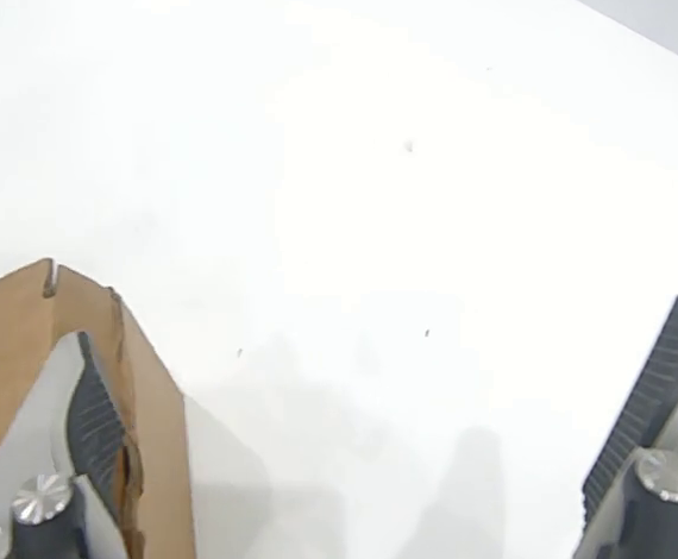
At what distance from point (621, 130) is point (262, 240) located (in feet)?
0.691

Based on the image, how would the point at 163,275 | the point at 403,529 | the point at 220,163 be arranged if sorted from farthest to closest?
the point at 220,163
the point at 163,275
the point at 403,529

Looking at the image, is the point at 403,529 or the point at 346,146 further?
the point at 346,146

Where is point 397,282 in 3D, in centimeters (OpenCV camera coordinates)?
(2.9, 0.1, 25.4)

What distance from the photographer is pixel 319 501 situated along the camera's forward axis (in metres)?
0.203

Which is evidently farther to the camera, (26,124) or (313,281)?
(26,124)

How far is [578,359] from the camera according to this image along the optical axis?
0.242m

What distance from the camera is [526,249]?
0.270 m

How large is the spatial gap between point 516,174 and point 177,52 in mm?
197

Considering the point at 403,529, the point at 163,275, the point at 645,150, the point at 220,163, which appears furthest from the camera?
the point at 645,150

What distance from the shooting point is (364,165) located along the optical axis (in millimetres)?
289

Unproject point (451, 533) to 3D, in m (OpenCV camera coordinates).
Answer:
(0.043, 0.091, 0.201)

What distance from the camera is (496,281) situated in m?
0.260

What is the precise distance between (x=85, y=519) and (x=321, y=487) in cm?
13.9

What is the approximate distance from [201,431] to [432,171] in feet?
0.552

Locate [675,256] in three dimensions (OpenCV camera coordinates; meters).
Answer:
(0.166, -0.012, 0.276)

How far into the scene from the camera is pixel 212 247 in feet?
0.838

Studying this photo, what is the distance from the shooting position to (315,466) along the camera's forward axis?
8.23 inches

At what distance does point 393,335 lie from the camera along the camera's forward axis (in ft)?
0.789

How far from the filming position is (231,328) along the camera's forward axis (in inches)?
9.28

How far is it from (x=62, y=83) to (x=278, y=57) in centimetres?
11.8

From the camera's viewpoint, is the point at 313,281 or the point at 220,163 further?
the point at 220,163

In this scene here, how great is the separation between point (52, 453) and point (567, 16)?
15.66 inches
